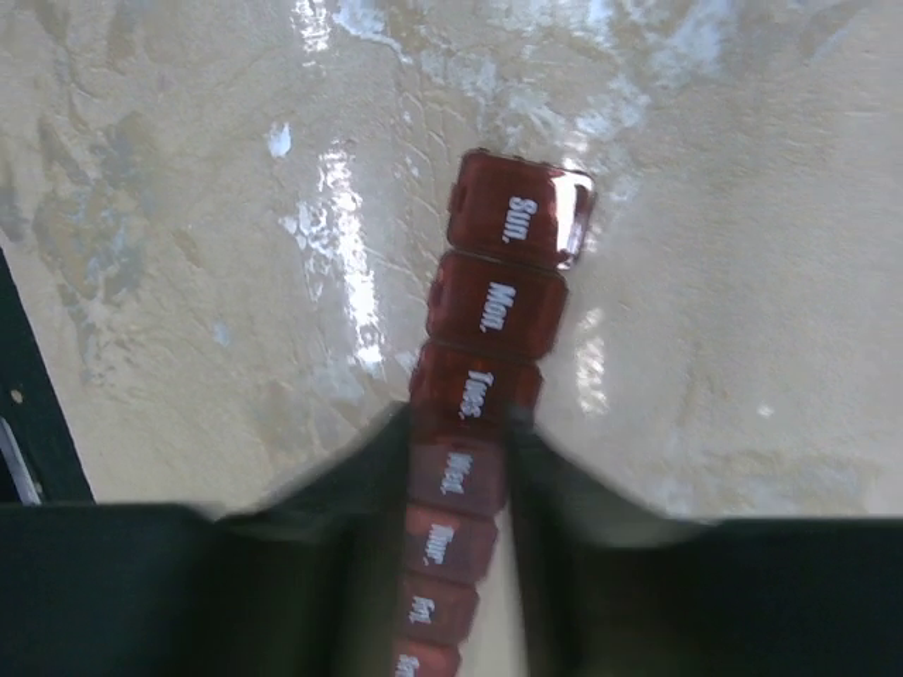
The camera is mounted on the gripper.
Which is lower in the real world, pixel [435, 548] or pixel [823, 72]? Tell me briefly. Pixel [823, 72] is lower.
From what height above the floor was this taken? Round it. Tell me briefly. The camera is at 7 inches.
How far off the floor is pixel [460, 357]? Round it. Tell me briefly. Its height is 1 inch.
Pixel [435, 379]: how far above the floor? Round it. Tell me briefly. It's 1 inch up.
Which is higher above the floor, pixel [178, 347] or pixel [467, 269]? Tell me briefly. It's pixel [467, 269].
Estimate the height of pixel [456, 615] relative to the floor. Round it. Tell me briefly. Its height is 1 inch.
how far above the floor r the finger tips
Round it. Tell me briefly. The drop is 2 inches.
